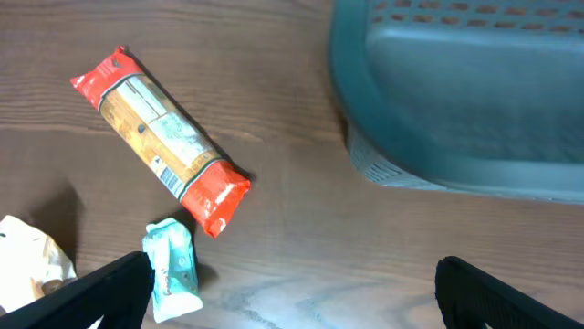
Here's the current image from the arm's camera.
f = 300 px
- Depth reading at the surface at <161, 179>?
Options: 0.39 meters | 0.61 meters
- 0.39 meters
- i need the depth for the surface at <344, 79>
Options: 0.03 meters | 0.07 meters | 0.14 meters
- 0.14 meters
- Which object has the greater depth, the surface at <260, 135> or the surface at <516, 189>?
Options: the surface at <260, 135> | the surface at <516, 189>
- the surface at <260, 135>
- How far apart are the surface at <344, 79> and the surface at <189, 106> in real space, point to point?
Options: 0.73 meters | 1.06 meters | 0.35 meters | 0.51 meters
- 0.35 meters
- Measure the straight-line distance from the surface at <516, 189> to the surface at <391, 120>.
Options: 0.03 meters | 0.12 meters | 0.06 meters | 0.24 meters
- 0.06 meters
